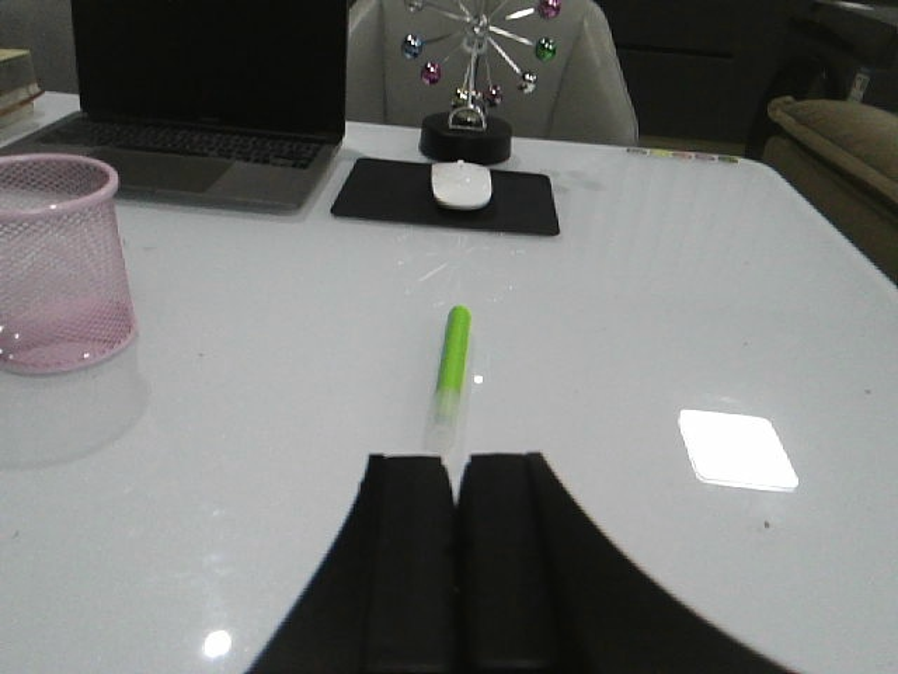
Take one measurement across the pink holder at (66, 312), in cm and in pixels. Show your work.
Real size ≈ 12.9 cm
Edge pixels: (68, 156), (68, 369)
Apparent size = 369 - 156 = 213 px
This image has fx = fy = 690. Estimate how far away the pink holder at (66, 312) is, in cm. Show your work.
Distance = focal length * real size / apparent size = 690 * 12.9 / 213 = 41.8 cm
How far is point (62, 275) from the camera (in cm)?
37.4
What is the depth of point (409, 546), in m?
0.091
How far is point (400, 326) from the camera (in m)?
0.471
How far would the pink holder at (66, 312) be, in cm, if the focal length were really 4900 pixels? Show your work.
Distance = focal length * real size / apparent size = 4900 * 12.9 / 213 = 296.8 cm
